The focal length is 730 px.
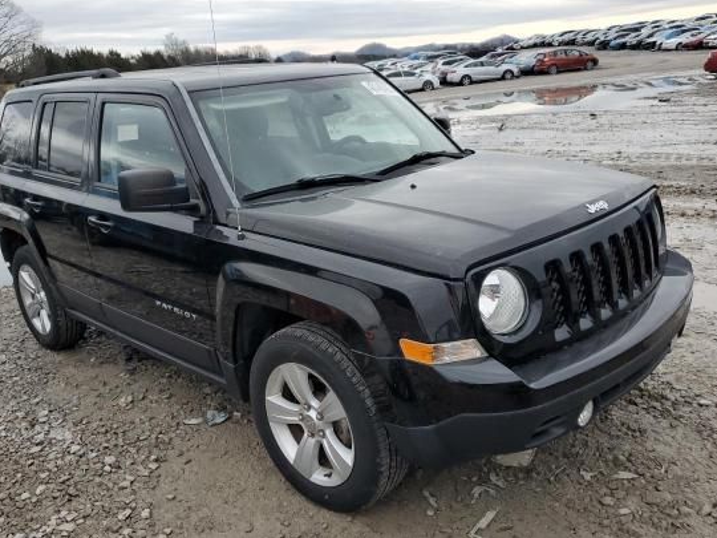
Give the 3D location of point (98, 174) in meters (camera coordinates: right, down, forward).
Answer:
(-1.51, -0.55, 4.16)

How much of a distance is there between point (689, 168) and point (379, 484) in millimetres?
8960

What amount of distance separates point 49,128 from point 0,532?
254cm

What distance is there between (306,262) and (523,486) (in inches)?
58.9

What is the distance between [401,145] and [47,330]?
3.09 metres

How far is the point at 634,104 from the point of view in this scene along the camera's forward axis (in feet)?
65.4

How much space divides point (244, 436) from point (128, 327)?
978 millimetres

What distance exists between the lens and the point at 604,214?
3.17m

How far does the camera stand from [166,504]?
11.3 ft

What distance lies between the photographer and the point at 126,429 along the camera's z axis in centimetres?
419

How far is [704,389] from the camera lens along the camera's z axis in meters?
4.09

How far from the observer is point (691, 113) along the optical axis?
16.5 metres

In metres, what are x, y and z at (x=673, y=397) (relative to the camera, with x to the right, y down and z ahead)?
(1.72, 0.70, 4.02)

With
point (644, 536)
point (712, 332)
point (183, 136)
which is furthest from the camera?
point (712, 332)

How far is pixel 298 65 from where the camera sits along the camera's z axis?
4521 mm

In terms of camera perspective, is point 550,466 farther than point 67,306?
No

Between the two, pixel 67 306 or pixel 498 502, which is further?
pixel 67 306

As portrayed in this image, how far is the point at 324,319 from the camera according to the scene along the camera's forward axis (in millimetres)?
2908

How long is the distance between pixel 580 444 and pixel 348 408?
1.41 meters

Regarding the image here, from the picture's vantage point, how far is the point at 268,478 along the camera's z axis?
11.8 feet

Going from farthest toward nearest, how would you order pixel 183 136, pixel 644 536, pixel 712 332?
pixel 712 332 → pixel 183 136 → pixel 644 536

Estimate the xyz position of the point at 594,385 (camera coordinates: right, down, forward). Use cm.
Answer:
(90, 45, 280)
